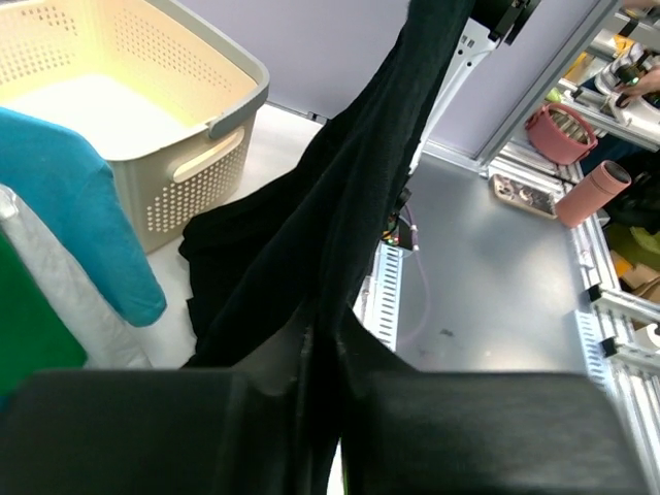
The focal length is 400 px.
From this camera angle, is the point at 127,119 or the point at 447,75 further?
the point at 127,119

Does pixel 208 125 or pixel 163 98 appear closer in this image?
pixel 208 125

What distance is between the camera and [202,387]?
0.132ft

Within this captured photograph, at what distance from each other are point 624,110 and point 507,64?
77.1cm

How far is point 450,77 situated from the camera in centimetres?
49.7

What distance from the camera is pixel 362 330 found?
105 mm

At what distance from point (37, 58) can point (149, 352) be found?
48.7 cm

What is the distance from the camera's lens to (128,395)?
0.03 metres

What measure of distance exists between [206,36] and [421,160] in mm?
471

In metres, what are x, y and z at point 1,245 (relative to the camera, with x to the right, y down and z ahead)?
(-0.160, -0.003, 0.193)

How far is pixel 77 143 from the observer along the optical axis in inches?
9.46

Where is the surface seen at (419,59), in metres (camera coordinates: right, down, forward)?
(0.025, -0.055, 0.114)

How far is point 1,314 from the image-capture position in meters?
0.22

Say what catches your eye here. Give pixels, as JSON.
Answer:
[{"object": "black t-shirt", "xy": [340, 236]}]

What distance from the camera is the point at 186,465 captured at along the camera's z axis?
0.04 metres

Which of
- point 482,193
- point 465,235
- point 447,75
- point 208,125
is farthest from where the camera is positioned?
point 482,193

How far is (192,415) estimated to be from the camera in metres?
0.04
